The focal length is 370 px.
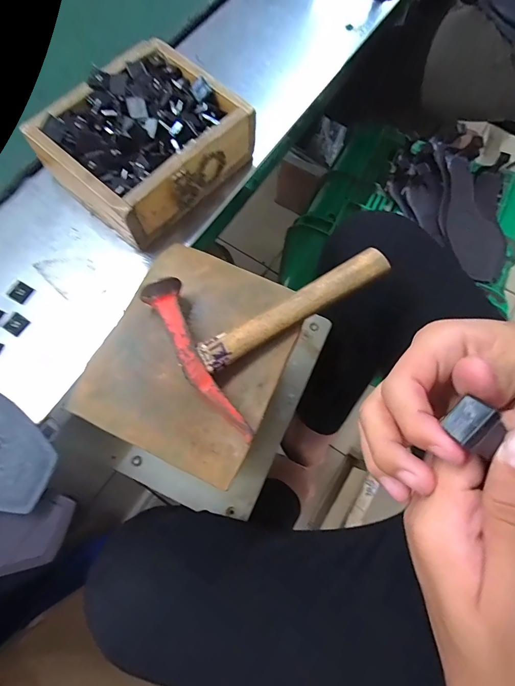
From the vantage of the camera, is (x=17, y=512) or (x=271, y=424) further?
(x=271, y=424)

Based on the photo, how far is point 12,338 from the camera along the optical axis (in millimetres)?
353

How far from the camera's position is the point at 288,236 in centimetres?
69.9

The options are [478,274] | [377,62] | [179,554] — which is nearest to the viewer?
[179,554]

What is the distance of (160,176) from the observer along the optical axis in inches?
13.52

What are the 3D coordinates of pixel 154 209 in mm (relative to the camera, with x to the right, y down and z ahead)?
(-100, -131, 360)

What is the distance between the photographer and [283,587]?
35.3 centimetres

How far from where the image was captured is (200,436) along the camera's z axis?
0.30 m

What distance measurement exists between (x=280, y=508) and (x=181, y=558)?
23.6cm

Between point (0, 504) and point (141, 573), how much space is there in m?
0.13

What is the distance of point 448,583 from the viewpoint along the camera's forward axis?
0.460 feet

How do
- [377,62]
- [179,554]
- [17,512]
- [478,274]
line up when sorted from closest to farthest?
[17,512], [179,554], [478,274], [377,62]

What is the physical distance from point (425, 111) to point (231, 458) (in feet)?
2.65

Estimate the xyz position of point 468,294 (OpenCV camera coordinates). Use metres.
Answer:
(0.268, -0.061, 0.469)

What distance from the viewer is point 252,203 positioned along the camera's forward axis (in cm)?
134.3

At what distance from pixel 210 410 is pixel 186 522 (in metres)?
0.15

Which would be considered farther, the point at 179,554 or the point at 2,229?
the point at 2,229

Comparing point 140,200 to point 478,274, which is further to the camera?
point 478,274

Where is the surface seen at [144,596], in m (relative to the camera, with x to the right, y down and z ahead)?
(-0.097, 0.218, 0.317)

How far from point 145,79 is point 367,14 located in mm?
361

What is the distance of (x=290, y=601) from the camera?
1.139ft

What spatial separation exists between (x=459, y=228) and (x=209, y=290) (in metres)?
0.51

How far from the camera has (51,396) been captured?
1.113 ft
